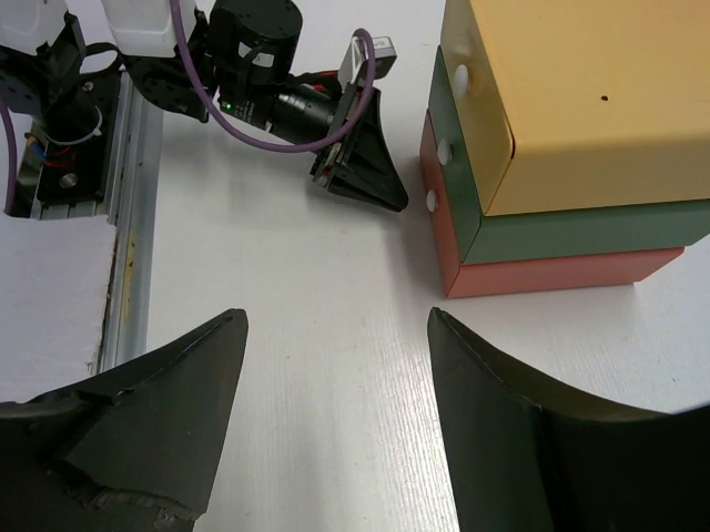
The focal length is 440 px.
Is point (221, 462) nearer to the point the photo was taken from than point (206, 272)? yes
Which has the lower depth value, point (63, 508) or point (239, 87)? point (63, 508)
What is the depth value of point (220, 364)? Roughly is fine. about 12 cm
